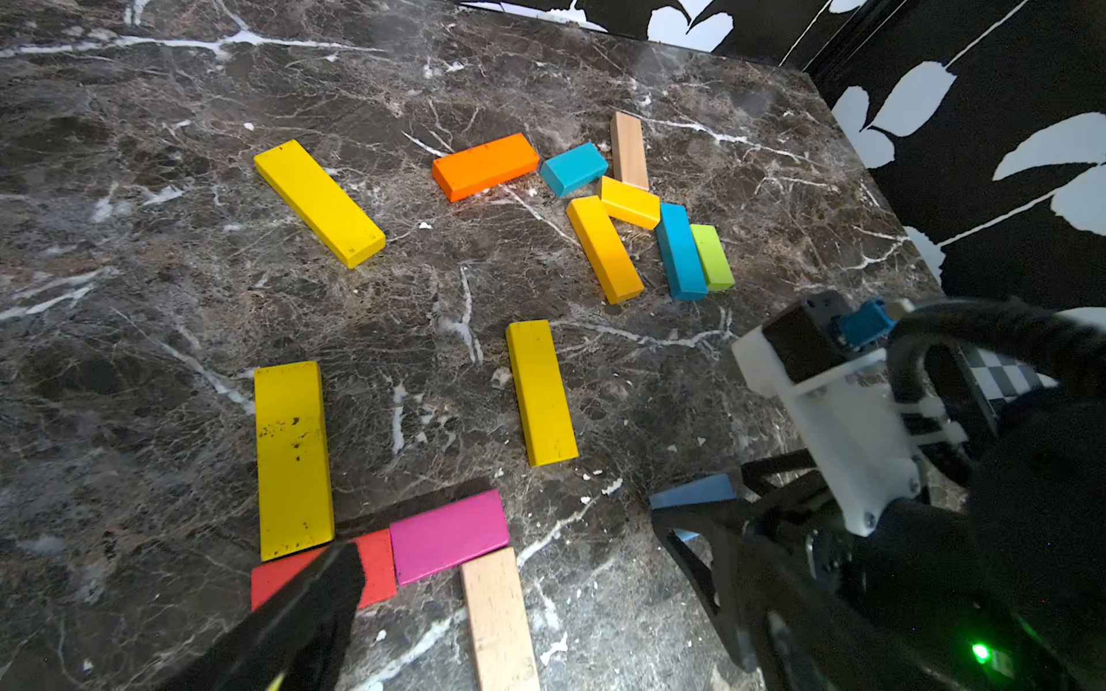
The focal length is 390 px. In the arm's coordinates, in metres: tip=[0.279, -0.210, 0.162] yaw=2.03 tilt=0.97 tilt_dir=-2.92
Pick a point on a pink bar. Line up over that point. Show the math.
Pink bar: pixel (455, 534)
Where the gripper would land: (461, 547)
Gap right in the picture ≈ -0.004 m
Gap up in the picture ≈ 0.005 m
Picture right, in the arm's axes = (cos(yaw), sin(yaw)) = (cos(2.03), sin(2.03)) = (-0.443, 0.896)
Picture up, in the arm's axes = (-sin(yaw), cos(yaw)) = (-0.896, -0.443)
Move = gap right × picture right + gap up × picture up = -0.004 × (-0.443, 0.896) + 0.005 × (-0.896, -0.443) = (-0.003, -0.006) m
Target = tip + move = (0.279, -0.210) + (-0.003, -0.006) = (0.276, -0.216) m
Length of the move = √((-0.003)² + (-0.006)²) = 0.007 m
Lined up to begin with (within 0.02 m)? 0.007 < 0.02, so yes
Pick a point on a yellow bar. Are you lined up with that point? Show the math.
Yellow bar: pixel (539, 387)
Where the gripper would land: (461, 547)
Gap right in the picture ≈ 0.043 m
Gap up in the picture ≈ 0.088 m
Picture right, in the arm's axes = (cos(yaw), sin(yaw)) = (cos(2.03), sin(2.03)) = (-0.443, 0.896)
Picture up, in the arm's axes = (-sin(yaw), cos(yaw)) = (-0.896, -0.443)
Move = gap right × picture right + gap up × picture up = 0.043 × (-0.443, 0.896) + 0.088 × (-0.896, -0.443) = (-0.098, 0.000) m
Target = tip + move = (0.279, -0.210) + (-0.098, 0.000) = (0.181, -0.210) m
Length of the move = √((-0.098)² + 0.000²) = 0.098 m
Lined up (within 0.02 m)? 0.098 ≥ 0.02, so no
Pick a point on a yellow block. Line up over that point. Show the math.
Yellow block: pixel (290, 169)
Where the gripper would land: (461, 547)
Gap right in the picture ≈ -0.133 m
Gap up in the picture ≈ 0.210 m
Picture right, in the arm's axes = (cos(yaw), sin(yaw)) = (cos(2.03), sin(2.03)) = (-0.443, 0.896)
Picture up, in the arm's axes = (-sin(yaw), cos(yaw)) = (-0.896, -0.443)
Move = gap right × picture right + gap up × picture up = -0.133 × (-0.443, 0.896) + 0.210 × (-0.896, -0.443) = (-0.129, -0.212) m
Target = tip + move = (0.279, -0.210) + (-0.129, -0.212) = (0.150, -0.422) m
Length of the move = √((-0.129)² + (-0.212)²) = 0.248 m
Lined up to begin with (within 0.02 m)? 0.248 ≥ 0.02, so no
